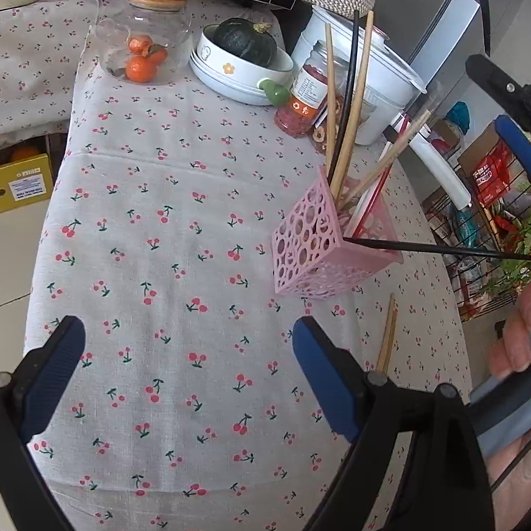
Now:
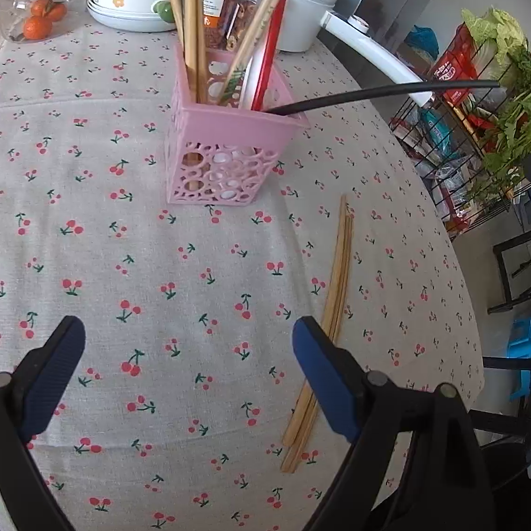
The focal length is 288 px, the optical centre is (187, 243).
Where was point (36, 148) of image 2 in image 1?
[157, 216]
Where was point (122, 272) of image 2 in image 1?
[240, 350]
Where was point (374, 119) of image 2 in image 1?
[418, 216]
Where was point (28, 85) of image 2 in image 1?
[139, 137]
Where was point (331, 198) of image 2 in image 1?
[384, 295]
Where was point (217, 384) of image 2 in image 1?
[297, 440]
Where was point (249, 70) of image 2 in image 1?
[364, 197]
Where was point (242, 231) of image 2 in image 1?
[325, 321]
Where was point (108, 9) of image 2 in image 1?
[216, 72]
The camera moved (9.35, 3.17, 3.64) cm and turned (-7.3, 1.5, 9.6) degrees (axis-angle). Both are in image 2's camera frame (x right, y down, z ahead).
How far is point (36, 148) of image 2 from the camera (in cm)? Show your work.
Same point in image 1: (157, 216)
Lens distortion: too large to triangulate
Depth by eye ≈ 22.0 cm
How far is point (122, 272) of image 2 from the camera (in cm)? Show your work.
Same point in image 1: (240, 350)
Lens distortion: too large to triangulate
Depth by eye ≈ 19.5 cm
